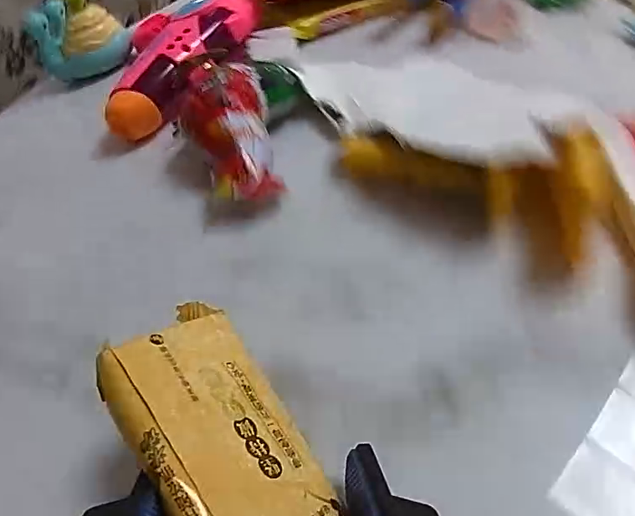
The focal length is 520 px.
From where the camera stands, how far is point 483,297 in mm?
154

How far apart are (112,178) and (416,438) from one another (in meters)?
0.18

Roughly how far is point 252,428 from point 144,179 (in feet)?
0.51

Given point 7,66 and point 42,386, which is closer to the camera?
point 42,386

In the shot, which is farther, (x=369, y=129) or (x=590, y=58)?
(x=590, y=58)

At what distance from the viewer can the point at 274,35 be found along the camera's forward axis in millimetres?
273

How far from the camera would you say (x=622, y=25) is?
0.913 ft

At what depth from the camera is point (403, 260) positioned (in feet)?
0.55

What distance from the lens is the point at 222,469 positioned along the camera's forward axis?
0.304ft

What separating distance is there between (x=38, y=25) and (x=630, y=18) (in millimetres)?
409

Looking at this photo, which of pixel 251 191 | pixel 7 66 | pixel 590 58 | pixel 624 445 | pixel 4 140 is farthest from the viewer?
pixel 7 66

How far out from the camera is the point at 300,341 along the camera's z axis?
6.01 inches

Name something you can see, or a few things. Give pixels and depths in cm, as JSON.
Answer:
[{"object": "yellow snack packet", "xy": [227, 482], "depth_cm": 9.1}, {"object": "white marble table", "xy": [423, 361], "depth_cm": 14.2}]

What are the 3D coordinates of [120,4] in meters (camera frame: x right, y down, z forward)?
(-0.511, -0.720, 1.224)

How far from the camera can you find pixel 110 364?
9.9cm

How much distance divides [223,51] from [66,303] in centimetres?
16.4

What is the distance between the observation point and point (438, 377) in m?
0.14

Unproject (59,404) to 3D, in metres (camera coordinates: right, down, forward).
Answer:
(-0.085, 0.047, 0.150)
